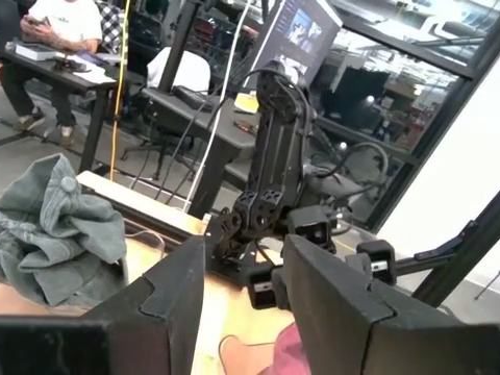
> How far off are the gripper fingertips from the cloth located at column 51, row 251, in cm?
28.7 cm
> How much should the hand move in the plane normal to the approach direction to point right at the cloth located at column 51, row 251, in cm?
left by 16.7 cm / down by 11.8 cm
